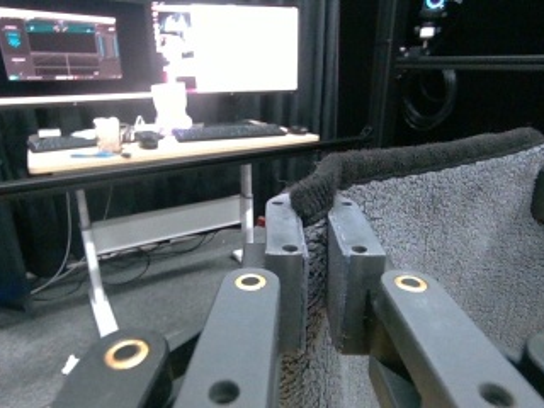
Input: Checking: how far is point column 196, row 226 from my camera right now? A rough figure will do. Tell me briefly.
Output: The depth at point column 196, row 226 is 1.8 m.
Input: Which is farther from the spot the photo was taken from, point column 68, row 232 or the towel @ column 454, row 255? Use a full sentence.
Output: Out of point column 68, row 232 and the towel @ column 454, row 255, the one further from the camera is point column 68, row 232.
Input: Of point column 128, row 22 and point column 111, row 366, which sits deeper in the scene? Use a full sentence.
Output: Between point column 111, row 366 and point column 128, row 22, the one that lies farther from the camera is point column 128, row 22.
